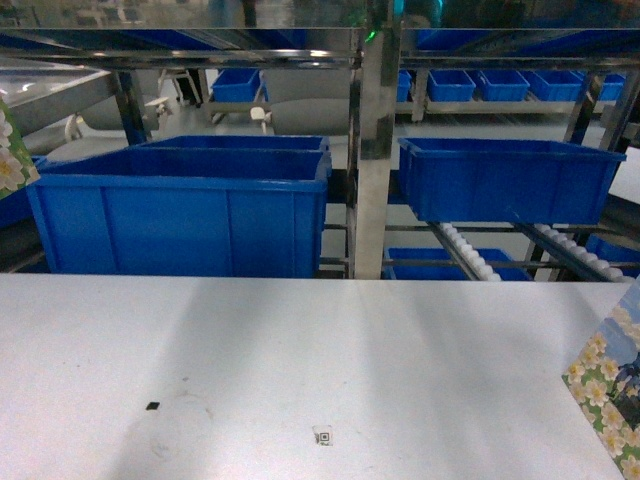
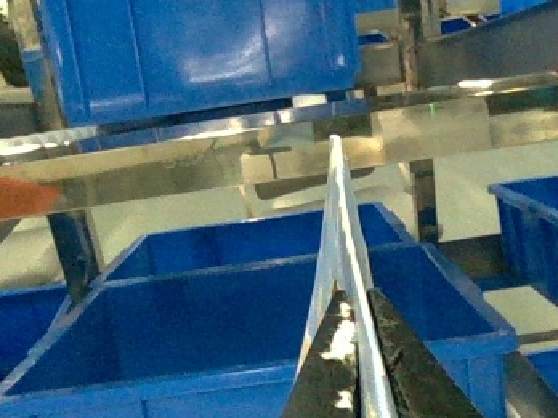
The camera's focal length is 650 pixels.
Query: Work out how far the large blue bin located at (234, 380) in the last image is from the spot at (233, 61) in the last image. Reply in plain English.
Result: I'd say 12.8 in.
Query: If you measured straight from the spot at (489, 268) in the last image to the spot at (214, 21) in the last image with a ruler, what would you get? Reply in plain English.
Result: Around 31.6 in, point to point.
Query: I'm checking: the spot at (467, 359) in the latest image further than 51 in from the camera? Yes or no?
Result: no
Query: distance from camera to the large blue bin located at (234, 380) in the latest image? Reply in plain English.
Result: Maybe 21.8 in.
